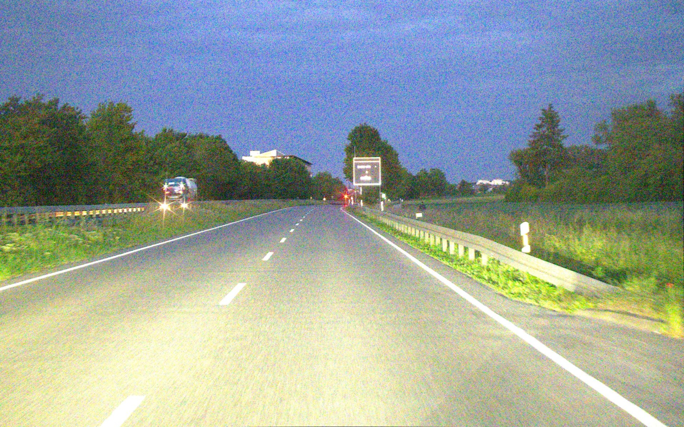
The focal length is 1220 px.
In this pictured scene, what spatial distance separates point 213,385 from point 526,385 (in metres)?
2.50

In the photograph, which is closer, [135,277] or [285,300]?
[285,300]

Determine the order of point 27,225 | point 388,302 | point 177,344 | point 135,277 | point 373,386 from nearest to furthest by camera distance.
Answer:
point 373,386 < point 177,344 < point 388,302 < point 135,277 < point 27,225

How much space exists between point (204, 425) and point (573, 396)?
115 inches

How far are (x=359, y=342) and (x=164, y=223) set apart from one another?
34272mm

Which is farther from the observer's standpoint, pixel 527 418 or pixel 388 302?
pixel 388 302

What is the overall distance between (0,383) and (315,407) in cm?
266

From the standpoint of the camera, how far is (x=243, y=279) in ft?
70.0

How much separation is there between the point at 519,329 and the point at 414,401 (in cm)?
505

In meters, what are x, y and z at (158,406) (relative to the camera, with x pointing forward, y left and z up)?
(8.71, 1.29, -1.40)

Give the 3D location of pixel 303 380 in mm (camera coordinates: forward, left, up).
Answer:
(10126, 298, -1417)

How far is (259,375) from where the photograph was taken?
10.2 metres

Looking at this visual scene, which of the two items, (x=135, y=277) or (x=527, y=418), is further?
(x=135, y=277)

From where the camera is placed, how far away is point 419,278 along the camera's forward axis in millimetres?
22301

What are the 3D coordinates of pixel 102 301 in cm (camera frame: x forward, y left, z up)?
(1689, 328, -127)

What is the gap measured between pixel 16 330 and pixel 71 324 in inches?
31.9

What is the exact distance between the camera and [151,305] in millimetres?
16472

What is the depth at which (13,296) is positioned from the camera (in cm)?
1756

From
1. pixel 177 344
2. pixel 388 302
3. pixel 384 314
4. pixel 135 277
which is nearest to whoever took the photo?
pixel 177 344

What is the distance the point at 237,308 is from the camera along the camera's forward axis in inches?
631

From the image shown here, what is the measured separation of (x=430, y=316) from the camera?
15.3m

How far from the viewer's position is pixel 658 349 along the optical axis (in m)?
12.0

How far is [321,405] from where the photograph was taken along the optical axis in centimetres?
871
